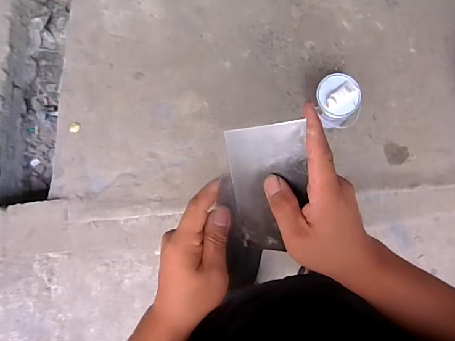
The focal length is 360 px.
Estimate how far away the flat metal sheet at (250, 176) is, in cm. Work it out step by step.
Opposite edges: (263, 125), (282, 250)
Physical span ≈ 11.5 cm
Apparent span = sqrt((282 - 263)^2 + (250 - 125)^2) = 126 px
Depth = focal length * physical span / apparent span = 360 * 11.5 / 126 = 32.9 cm
